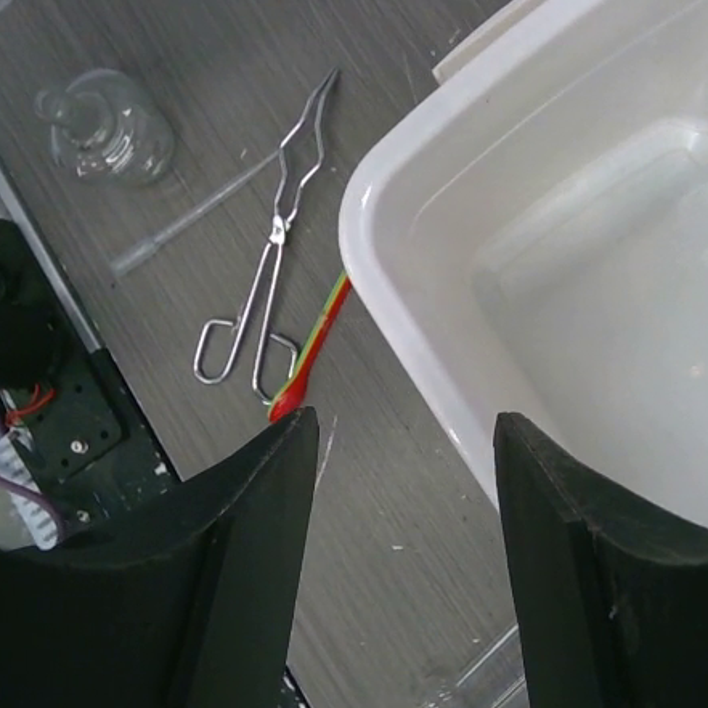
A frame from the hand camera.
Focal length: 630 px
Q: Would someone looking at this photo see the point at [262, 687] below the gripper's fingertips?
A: yes
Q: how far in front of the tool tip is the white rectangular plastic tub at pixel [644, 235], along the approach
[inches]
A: around 8.8 in
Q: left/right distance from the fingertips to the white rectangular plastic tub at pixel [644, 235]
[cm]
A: 14.6 cm right
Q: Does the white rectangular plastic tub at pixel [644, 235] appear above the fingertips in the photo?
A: yes
